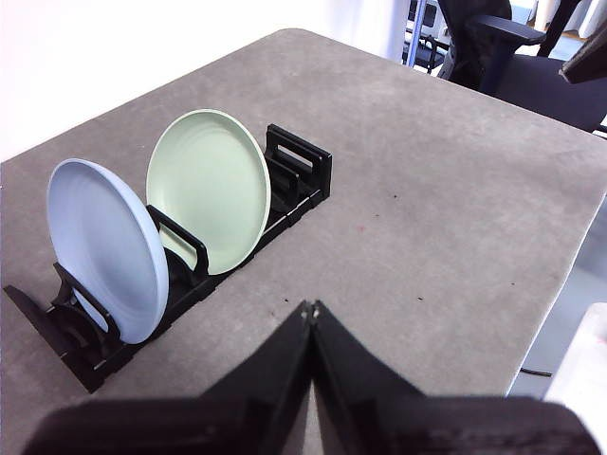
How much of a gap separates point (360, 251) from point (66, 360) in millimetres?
355

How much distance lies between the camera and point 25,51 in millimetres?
634

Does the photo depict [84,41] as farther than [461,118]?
No

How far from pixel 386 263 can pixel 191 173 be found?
0.280 meters

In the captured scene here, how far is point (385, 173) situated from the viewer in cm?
69.2

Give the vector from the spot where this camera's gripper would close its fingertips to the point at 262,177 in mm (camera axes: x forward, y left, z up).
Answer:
(368, 57, 86)

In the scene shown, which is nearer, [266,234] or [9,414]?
[9,414]

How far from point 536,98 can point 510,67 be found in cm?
13.3

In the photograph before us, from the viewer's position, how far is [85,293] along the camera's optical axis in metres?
0.442

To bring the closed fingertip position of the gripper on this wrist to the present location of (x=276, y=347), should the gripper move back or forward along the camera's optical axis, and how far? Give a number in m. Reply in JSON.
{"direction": "back", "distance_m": 0.034}

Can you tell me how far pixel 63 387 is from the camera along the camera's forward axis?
449 millimetres

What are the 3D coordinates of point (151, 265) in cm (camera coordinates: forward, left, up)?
(40.5, 15.0, -3.6)

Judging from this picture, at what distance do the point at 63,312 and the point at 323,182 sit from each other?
14.35 inches

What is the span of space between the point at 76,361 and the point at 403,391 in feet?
1.376

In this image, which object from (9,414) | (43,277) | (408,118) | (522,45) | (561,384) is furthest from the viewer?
(522,45)

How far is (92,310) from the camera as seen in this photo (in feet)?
1.530

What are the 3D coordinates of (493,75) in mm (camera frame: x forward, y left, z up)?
(1326, -560, 469)

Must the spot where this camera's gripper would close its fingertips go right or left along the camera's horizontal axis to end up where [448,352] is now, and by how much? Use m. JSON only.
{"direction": "right", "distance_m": 0.154}

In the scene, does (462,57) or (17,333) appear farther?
(462,57)

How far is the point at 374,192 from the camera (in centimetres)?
66.1

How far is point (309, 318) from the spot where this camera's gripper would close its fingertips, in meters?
0.017

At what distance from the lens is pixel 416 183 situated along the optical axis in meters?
0.677

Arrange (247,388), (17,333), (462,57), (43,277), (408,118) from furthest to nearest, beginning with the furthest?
1. (462,57)
2. (408,118)
3. (43,277)
4. (17,333)
5. (247,388)

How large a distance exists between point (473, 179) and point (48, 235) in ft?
2.063

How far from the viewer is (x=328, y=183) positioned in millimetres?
638

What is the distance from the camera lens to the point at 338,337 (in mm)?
104

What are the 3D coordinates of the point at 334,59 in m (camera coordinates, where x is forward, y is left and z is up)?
(0.953, -0.052, 0.374)
